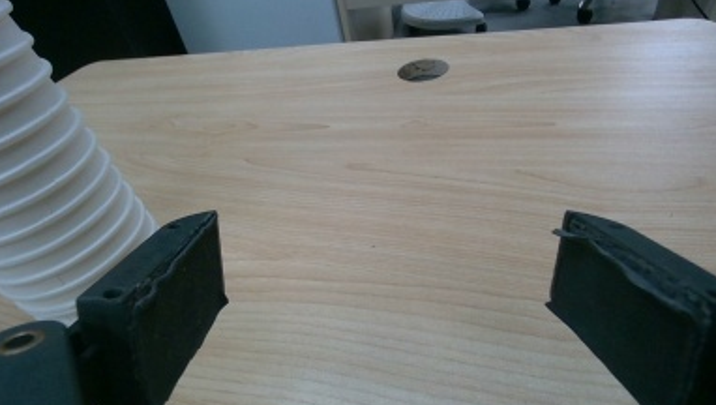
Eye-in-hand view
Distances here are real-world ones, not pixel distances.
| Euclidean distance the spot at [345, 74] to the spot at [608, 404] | 35.9 centimetres. |
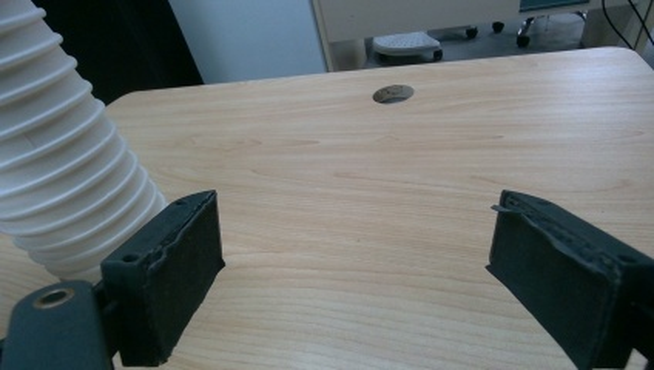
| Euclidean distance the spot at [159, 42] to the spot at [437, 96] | 143.5 centimetres. |
